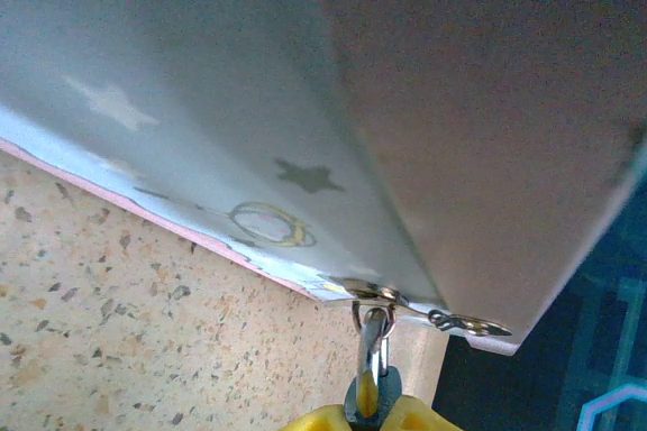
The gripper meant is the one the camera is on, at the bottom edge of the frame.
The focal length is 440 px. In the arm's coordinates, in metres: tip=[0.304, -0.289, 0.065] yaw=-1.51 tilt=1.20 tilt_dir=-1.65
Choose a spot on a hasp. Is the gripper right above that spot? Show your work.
Hasp: at (376, 297)
Spot straight below the gripper: (168, 360)
Error right in the image: about 0.019 m
Error up in the image: about 0.020 m
Image right, in the arm's axes = (cos(yaw), sin(yaw)) = (cos(-1.51), sin(-1.51)) = (0.061, -0.998)
Image up, in the arm's axes = (-sin(yaw), cos(yaw)) = (0.998, 0.061)
Move = error right * image right + error up * image up = 0.019 * (0.061, -0.998) + 0.020 * (0.998, 0.061) = (0.021, -0.018) m
Goal = tip + move = (0.304, -0.289) + (0.021, -0.018) = (0.325, -0.307) m
Length of the move = sqrt(0.021^2 + (-0.018)^2) = 0.028 m
Lined up (within 0.02 m)? 0.028 >= 0.02, so no
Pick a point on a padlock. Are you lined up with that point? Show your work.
Padlock: at (373, 341)
Spot straight below the gripper: (168, 360)
Error right in the image: about 0.010 m
Error up in the image: about 0.016 m
Image right, in the arm's axes = (cos(yaw), sin(yaw)) = (cos(-1.51), sin(-1.51)) = (0.061, -0.998)
Image up, in the arm's axes = (-sin(yaw), cos(yaw)) = (0.998, 0.061)
Move = error right * image right + error up * image up = 0.010 * (0.061, -0.998) + 0.016 * (0.998, 0.061) = (0.017, -0.009) m
Goal = tip + move = (0.304, -0.289) + (0.017, -0.009) = (0.321, -0.298) m
Length of the move = sqrt(0.017^2 + (-0.009)^2) = 0.019 m
Lined up (within 0.02 m)? 0.019 < 0.02, so yes
